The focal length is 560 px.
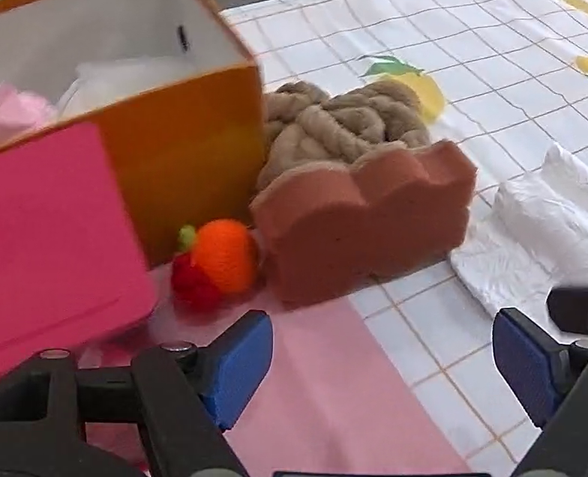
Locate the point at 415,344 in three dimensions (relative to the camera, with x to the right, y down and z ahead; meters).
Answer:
(0.066, 0.059, 0.298)

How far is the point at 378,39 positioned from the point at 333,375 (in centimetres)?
35.7

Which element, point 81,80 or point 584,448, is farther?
point 81,80

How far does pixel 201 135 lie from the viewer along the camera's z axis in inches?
11.43

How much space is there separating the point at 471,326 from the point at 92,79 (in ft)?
0.995

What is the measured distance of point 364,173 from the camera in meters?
0.285

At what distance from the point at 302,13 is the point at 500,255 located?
13.49 inches

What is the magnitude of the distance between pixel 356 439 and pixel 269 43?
1.255ft

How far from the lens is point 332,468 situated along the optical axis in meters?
0.256

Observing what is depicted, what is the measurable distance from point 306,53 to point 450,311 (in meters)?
0.301

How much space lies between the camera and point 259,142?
0.312 meters

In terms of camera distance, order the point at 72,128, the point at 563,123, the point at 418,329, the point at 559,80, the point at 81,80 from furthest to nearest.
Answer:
1. the point at 559,80
2. the point at 563,123
3. the point at 81,80
4. the point at 418,329
5. the point at 72,128

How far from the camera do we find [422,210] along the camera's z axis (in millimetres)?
293

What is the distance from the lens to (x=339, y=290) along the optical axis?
0.318 metres

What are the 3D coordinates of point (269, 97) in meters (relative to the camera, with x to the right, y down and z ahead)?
(-0.018, -0.095, 0.371)

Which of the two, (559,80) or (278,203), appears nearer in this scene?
(278,203)

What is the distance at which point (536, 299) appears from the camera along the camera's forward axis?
0.301 m

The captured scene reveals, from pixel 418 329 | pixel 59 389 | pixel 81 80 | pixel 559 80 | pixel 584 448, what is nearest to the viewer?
pixel 584 448

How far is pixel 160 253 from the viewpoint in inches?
13.05

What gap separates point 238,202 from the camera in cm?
33.5

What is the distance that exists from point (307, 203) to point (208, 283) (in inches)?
2.99

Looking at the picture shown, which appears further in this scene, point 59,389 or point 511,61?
point 511,61

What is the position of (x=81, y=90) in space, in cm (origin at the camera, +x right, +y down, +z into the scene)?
(-15.5, -10.1, 37.1)
